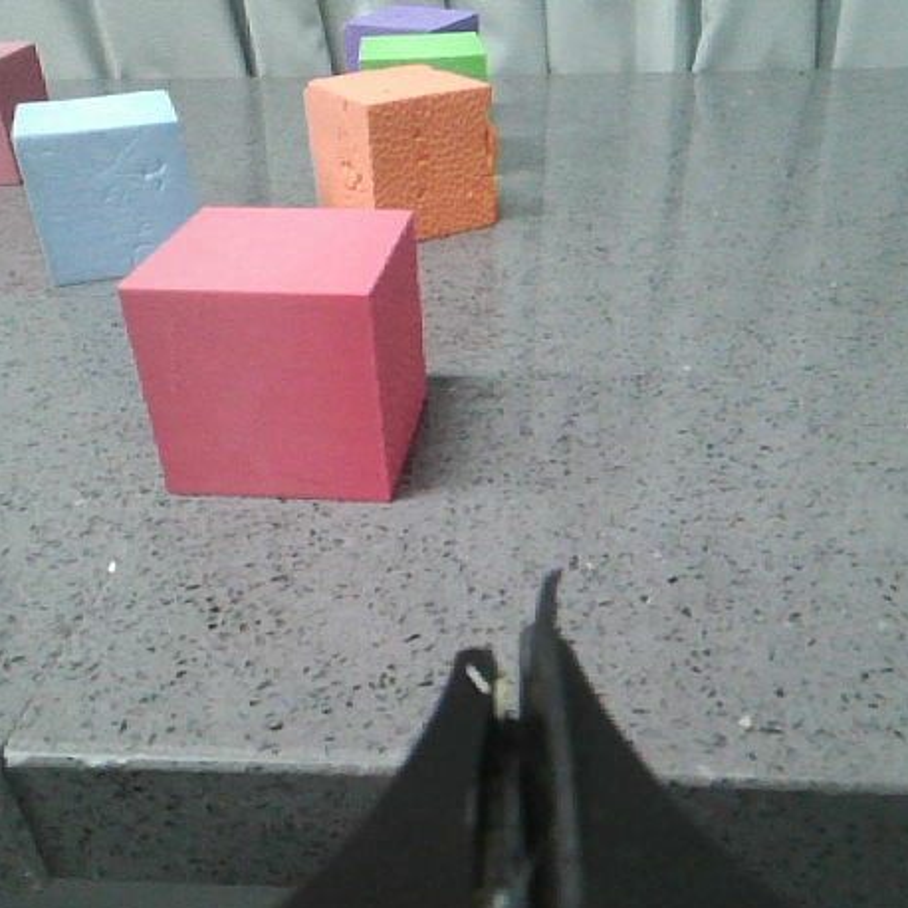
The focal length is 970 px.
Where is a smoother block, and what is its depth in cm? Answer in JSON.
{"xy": [405, 133], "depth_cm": 40.1}
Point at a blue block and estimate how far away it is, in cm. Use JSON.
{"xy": [104, 169], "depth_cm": 38.2}
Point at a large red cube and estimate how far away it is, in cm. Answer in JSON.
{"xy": [272, 318], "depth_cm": 23.4}
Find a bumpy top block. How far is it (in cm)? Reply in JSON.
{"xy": [449, 50], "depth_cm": 48.4}
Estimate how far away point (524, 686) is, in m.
0.10
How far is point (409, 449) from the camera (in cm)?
28.2
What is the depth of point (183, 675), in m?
0.21
